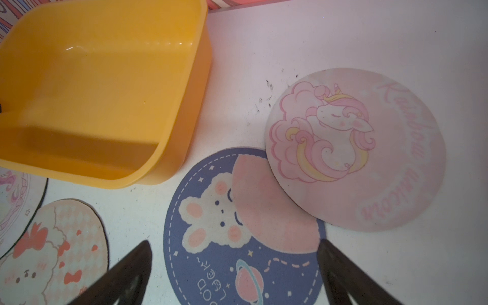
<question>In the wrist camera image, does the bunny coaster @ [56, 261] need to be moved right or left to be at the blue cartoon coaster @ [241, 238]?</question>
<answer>Right</answer>
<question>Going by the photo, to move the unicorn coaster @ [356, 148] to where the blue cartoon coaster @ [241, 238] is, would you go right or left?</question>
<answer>Left</answer>
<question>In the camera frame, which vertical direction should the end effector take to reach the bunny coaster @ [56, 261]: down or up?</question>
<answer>Down</answer>
